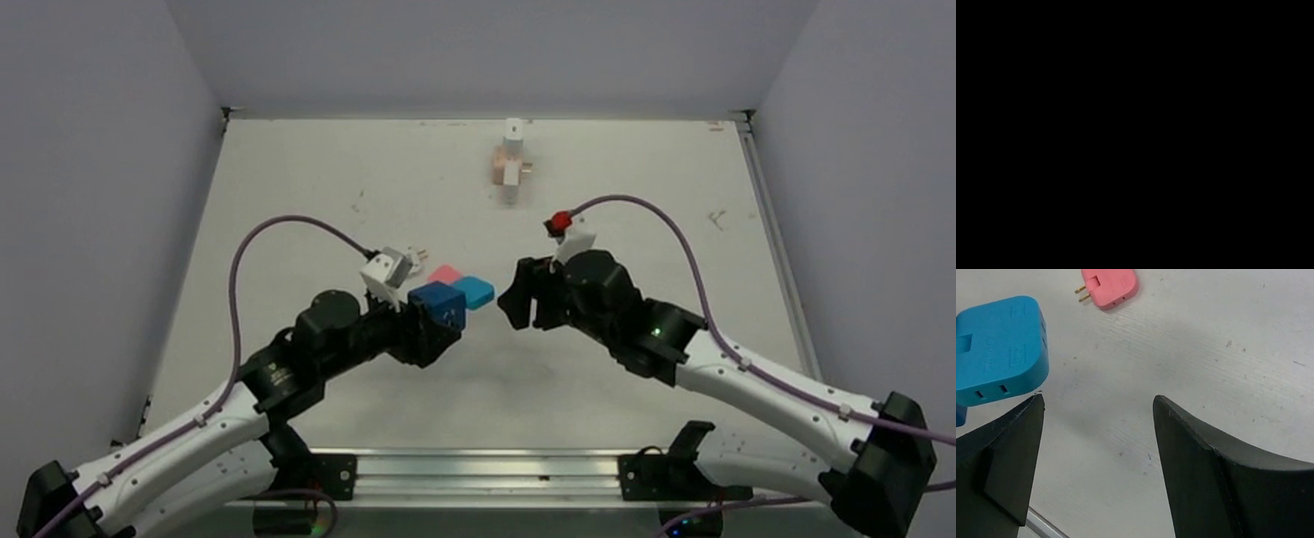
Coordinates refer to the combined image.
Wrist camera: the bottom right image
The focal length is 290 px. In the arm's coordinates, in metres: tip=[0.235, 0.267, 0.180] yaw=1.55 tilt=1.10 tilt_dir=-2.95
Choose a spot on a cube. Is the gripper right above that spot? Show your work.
Cube: at (1109, 278)
Where the gripper would land: (1159, 412)
Error right in the picture ≈ -0.046 m
Error up in the picture ≈ 0.149 m
Picture right, in the arm's axes = (cos(yaw), sin(yaw)) = (cos(1.55), sin(1.55)) = (0.021, 1.000)
Picture up, in the arm's axes = (-sin(yaw), cos(yaw)) = (-1.000, 0.021)
Move = error right × picture right + error up × picture up = -0.046 × (0.021, 1.000) + 0.149 × (-1.000, 0.021) = (-0.150, -0.043) m
Target = tip + move = (0.235, 0.267) + (-0.150, -0.043) = (0.085, 0.224) m
Distance to move = √((-0.150)² + (-0.043)²) = 0.156 m
Lined up (within 0.02 m)? 0.156 ≥ 0.02, so no
